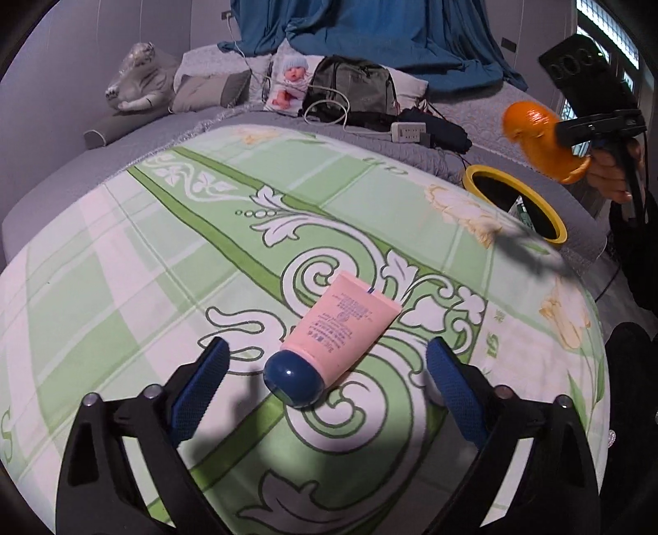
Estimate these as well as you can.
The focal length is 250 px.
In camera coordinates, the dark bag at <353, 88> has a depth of 95 centimeters.
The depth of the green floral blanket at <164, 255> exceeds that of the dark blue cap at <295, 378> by 7 centimeters.
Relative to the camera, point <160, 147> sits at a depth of 74 centimeters.
